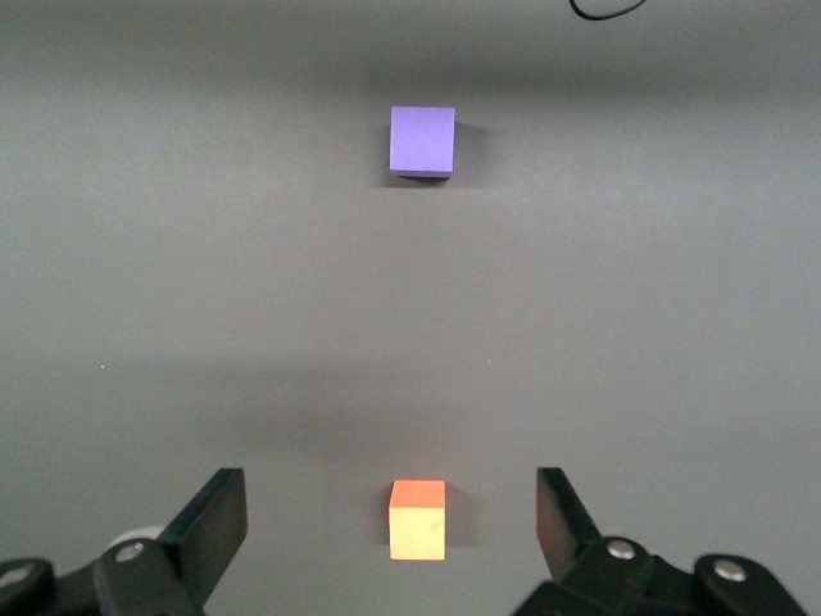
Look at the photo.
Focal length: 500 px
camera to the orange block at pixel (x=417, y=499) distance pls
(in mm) 559 millimeters
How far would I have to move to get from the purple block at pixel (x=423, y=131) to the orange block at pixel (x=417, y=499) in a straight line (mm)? 394 millimeters
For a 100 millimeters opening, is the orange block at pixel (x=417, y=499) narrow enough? yes
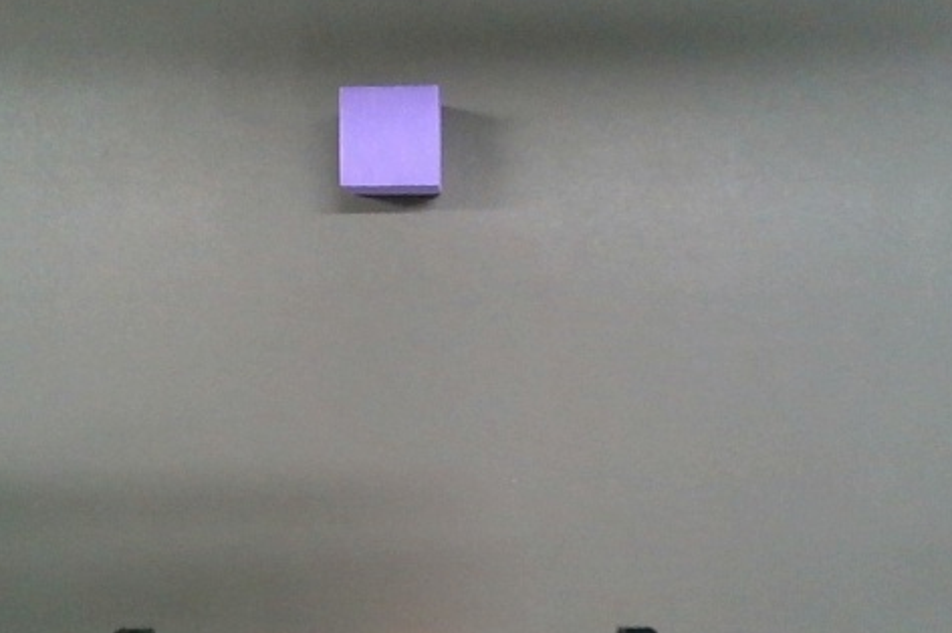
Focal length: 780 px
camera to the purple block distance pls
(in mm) 476 millimeters
